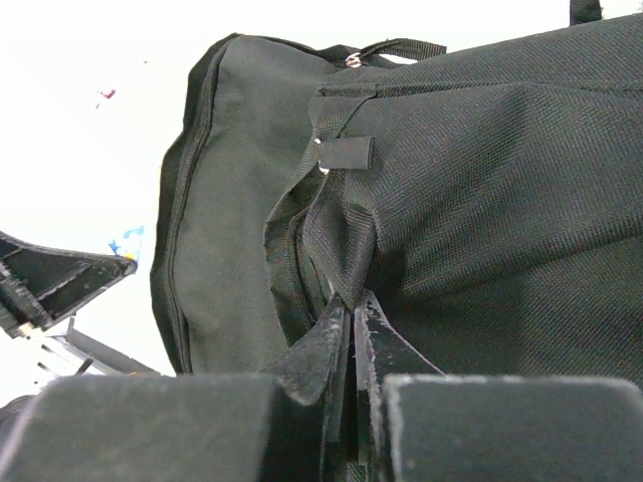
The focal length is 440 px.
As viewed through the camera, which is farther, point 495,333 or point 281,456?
point 495,333

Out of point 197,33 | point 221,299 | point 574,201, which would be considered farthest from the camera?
point 197,33

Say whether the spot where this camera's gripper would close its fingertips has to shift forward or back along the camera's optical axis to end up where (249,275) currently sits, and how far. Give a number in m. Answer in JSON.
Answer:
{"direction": "forward", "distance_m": 0.170}

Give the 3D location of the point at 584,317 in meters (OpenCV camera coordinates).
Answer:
(0.086, 0.025, 0.134)

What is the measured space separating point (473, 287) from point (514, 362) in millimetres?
30

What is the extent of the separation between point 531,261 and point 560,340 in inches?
1.16

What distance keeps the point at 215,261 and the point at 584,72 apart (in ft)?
0.919

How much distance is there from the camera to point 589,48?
5.13 inches

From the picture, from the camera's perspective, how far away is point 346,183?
0.481 ft

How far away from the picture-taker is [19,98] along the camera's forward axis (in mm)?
699

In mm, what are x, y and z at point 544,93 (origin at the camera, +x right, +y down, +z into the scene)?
(68, -45, 128)

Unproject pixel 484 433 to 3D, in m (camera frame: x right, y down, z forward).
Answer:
(0.012, 0.014, 0.030)

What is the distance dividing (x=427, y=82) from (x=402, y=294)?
7.5 cm

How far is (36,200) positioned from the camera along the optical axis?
72.9 centimetres

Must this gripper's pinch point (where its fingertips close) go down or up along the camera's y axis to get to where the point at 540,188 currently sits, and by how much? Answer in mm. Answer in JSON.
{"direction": "up", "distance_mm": 37}

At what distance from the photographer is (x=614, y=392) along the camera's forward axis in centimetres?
3.1

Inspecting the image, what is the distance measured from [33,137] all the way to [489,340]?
78.8 cm

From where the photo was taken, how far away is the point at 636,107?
0.382 ft

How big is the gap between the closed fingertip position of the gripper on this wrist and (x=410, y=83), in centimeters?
7.9

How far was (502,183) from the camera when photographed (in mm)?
133

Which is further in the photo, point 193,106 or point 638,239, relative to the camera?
point 193,106

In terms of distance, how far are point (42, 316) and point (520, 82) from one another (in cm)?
36.4

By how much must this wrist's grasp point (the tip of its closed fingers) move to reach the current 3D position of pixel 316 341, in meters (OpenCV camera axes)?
(-0.012, 0.003, -0.051)

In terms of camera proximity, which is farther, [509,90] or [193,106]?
[193,106]

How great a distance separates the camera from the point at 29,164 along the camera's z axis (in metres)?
0.718

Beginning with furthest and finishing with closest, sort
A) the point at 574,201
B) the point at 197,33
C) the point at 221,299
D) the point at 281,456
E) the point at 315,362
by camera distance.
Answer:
the point at 197,33 > the point at 221,299 > the point at 574,201 > the point at 315,362 > the point at 281,456

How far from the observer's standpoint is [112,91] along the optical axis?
63.4cm
